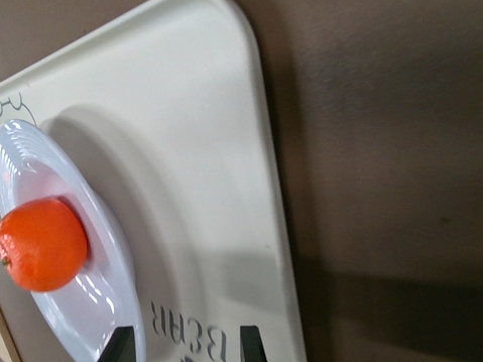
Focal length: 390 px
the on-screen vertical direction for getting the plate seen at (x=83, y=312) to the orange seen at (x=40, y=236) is up
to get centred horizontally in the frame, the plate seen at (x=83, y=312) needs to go right.
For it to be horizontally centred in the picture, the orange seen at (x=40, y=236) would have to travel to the right.
